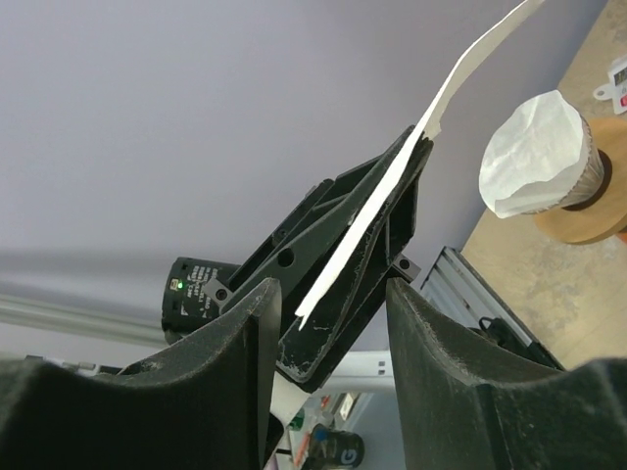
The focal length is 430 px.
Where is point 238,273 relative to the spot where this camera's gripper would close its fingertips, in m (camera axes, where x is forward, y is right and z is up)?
(0.083, -0.047, -0.003)

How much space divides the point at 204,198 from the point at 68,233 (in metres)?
0.207

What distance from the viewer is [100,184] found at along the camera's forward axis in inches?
24.44

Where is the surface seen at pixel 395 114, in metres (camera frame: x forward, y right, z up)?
(0.638, 0.124, 0.182)

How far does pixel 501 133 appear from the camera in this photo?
395 millimetres

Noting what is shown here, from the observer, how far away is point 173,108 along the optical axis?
0.585 metres

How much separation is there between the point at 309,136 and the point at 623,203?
0.414 metres

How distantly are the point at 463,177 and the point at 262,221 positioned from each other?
347 millimetres

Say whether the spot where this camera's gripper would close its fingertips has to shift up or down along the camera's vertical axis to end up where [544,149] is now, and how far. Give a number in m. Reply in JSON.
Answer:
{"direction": "up", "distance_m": 0.090}

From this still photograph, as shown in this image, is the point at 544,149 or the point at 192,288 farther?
the point at 544,149

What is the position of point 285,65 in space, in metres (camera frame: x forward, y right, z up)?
(0.582, -0.037, 0.230)

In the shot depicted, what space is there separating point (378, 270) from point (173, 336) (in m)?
0.156

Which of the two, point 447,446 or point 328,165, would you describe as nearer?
point 447,446

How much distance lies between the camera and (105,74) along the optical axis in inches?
21.76

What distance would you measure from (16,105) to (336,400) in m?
0.833

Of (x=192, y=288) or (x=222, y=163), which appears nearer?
(x=192, y=288)

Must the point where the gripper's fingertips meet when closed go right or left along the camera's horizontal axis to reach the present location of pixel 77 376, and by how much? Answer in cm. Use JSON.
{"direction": "left", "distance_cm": 2.9}

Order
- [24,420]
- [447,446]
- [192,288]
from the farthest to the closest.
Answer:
[192,288] > [447,446] > [24,420]

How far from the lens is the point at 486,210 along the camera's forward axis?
708 millimetres

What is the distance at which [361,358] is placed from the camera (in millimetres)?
525

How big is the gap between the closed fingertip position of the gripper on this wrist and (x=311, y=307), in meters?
0.050

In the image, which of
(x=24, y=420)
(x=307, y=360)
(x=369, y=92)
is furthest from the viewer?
(x=369, y=92)

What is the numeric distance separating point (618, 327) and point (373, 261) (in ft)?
1.276

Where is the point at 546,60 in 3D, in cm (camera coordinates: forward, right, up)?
(63.1, 35.6, 26.8)

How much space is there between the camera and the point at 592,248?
502mm

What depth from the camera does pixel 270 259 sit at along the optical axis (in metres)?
0.207

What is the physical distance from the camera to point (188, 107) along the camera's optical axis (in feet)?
1.928
